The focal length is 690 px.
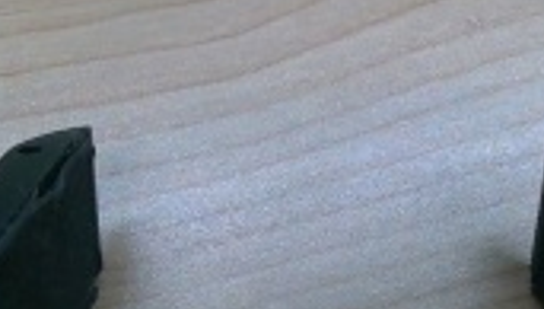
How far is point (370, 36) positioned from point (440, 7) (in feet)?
0.052

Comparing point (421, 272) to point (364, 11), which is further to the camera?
point (364, 11)

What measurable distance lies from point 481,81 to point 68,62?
0.248 feet

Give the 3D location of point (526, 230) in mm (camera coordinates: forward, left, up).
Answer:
(113, -41, -12)

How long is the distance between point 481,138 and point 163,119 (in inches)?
2.18

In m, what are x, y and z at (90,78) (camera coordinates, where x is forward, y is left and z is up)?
(0.124, 0.033, 0.014)

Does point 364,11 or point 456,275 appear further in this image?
point 364,11

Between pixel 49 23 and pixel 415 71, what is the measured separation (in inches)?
2.72

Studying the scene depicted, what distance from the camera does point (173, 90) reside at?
0.405 ft

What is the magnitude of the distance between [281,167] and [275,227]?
0.036 feet

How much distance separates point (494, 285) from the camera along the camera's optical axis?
108mm

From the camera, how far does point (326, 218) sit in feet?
0.370

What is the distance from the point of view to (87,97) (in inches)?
4.82

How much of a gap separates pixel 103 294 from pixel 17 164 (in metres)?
0.034

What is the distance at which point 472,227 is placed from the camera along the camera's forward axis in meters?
0.112

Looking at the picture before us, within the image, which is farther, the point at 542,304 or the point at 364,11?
the point at 364,11

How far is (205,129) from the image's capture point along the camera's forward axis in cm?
12.0

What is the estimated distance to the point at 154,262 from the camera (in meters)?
0.109

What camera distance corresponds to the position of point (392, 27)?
131 millimetres

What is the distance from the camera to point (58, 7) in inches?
5.18

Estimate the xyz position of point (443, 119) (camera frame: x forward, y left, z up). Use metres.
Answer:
(0.122, -0.030, 0.006)
